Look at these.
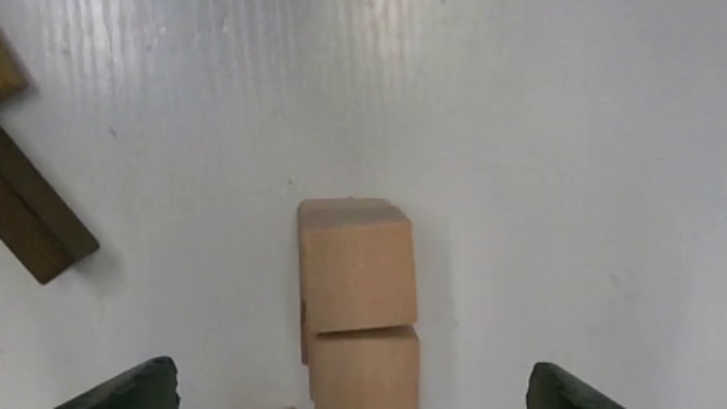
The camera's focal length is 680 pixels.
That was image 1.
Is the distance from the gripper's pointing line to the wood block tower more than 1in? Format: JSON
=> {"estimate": false}
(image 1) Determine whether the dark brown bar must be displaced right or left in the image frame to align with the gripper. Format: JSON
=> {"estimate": "right"}
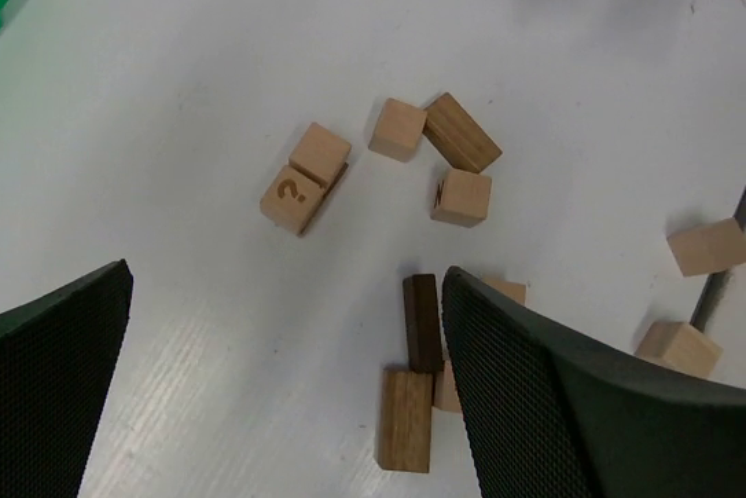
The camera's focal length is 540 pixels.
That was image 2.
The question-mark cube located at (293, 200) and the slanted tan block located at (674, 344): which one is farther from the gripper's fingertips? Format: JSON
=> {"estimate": "slanted tan block"}
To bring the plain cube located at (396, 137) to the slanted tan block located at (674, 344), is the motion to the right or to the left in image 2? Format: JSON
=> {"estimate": "right"}
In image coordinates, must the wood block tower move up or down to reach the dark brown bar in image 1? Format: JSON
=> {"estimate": "up"}
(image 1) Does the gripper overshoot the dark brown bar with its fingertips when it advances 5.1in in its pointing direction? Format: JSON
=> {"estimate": true}
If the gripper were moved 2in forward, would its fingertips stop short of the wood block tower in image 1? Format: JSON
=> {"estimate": false}
